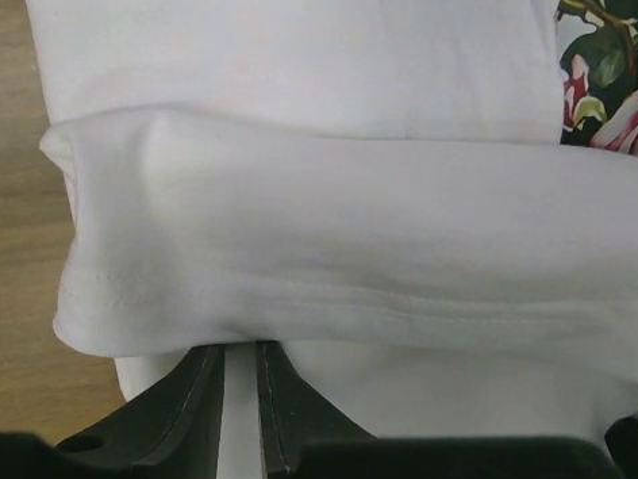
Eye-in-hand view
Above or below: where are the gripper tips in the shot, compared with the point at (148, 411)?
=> In the shot, the gripper tips are above the point at (148, 411).
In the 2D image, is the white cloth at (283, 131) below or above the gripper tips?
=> In the 2D image, the white cloth at (283, 131) is above the gripper tips.
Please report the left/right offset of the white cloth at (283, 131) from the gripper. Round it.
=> 1 centimeter right.
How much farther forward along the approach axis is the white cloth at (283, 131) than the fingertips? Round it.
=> 3 centimeters or so.
